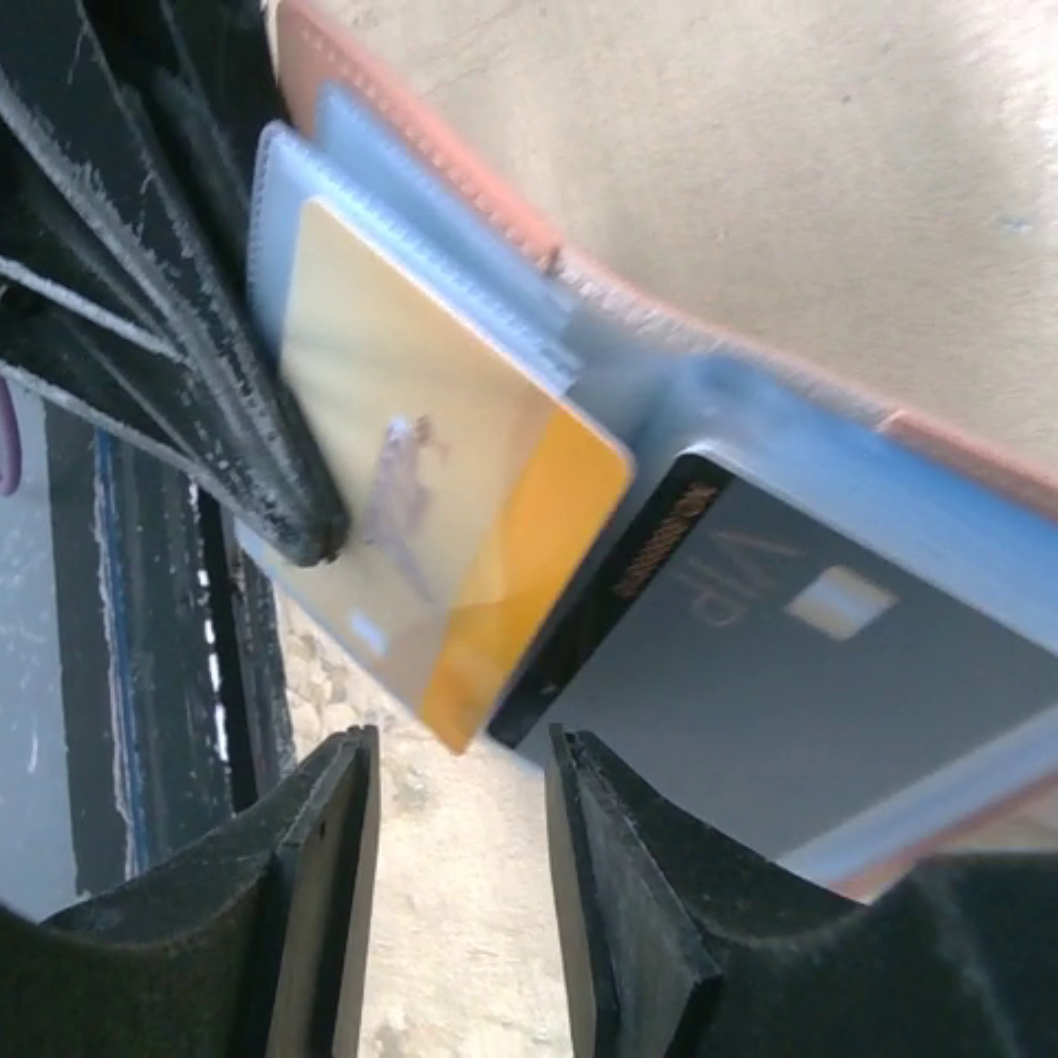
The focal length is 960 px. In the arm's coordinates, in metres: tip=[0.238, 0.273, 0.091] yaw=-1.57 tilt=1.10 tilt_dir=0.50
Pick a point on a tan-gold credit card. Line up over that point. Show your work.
Tan-gold credit card: pixel (481, 479)
Where the gripper would land: (722, 750)
Gap right in the image ≈ 0.021 m (measured in the arm's xy plane; from this camera angle, the point appears left of the landing spot)
Gap up in the image ≈ 0.039 m
Image right, in the arm's axes = (cos(yaw), sin(yaw)) = (cos(-1.57), sin(-1.57)) = (0.001, -1.000)
Image up, in the arm's axes = (-sin(yaw), cos(yaw)) = (1.000, 0.001)
Move = gap right × image right + gap up × image up = 0.021 × (0.001, -1.000) + 0.039 × (1.000, 0.001) = (0.039, -0.021) m
New position = tip + move = (0.238, 0.273) + (0.039, -0.021) = (0.277, 0.252) m
Length of the move = √(0.039² + (-0.021)²) = 0.044 m
Lined up to begin with (within 0.02 m)? 0.044 ≥ 0.02, so no
